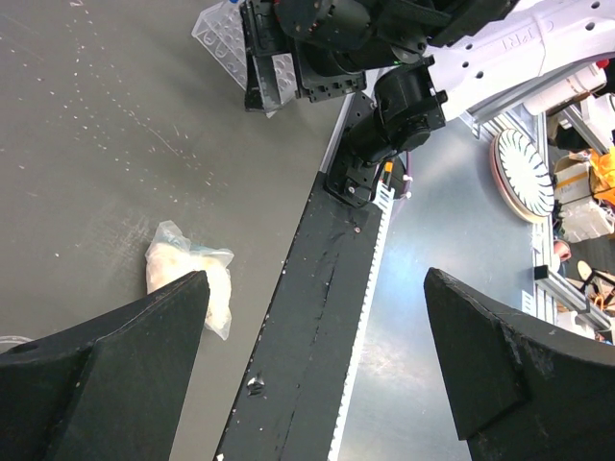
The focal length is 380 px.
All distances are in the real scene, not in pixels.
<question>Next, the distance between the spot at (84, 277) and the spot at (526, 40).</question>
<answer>468 millimetres.</answer>
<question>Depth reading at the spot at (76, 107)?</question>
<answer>343 millimetres.</answer>
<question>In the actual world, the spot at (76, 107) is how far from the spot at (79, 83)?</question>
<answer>26 millimetres.</answer>
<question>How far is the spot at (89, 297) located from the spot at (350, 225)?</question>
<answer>305 millimetres.</answer>
